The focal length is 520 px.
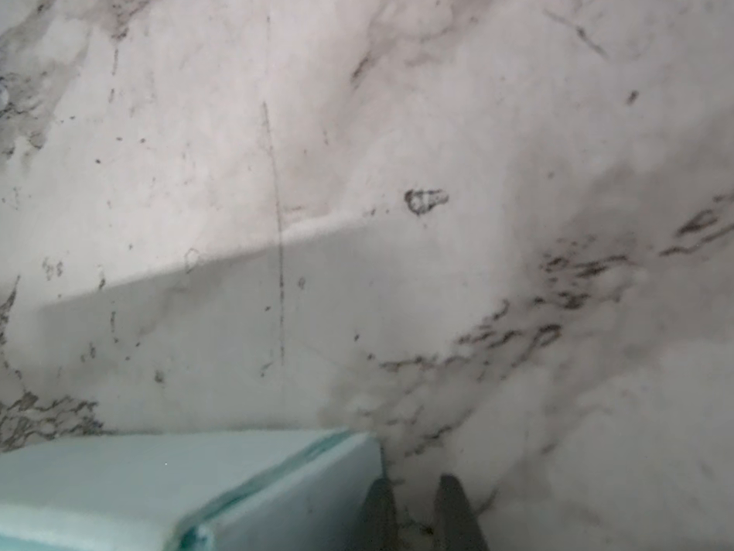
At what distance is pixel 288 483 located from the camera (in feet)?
0.31

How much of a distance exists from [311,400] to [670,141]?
8.4cm

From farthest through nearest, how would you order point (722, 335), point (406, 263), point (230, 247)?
point (230, 247) > point (406, 263) > point (722, 335)

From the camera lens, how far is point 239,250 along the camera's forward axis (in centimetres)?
12.4

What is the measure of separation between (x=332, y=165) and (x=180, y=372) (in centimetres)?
6.6

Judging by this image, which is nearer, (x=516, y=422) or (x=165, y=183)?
(x=516, y=422)

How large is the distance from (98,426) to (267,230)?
8.0 cm

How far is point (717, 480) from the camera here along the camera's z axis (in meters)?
0.08

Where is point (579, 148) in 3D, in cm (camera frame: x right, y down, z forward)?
(3.5, -2.0, 8.2)

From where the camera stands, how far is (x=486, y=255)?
0.303ft

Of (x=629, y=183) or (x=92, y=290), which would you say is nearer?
(x=629, y=183)

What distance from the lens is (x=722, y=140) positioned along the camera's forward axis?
7.1 cm

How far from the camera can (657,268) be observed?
0.08 meters

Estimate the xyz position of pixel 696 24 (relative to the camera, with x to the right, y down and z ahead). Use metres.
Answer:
(0.050, -0.035, 0.070)

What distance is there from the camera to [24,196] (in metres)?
0.17

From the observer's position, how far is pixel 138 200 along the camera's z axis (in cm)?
14.1

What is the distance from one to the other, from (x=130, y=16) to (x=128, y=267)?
6.1 cm

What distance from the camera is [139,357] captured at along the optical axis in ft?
0.48

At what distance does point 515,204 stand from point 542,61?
23 millimetres

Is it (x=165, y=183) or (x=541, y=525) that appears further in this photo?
(x=165, y=183)

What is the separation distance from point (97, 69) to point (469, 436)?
13.1 centimetres

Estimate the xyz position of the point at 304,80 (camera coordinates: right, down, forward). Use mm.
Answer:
(-13, -39, 109)

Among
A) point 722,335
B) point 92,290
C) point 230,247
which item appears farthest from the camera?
point 92,290
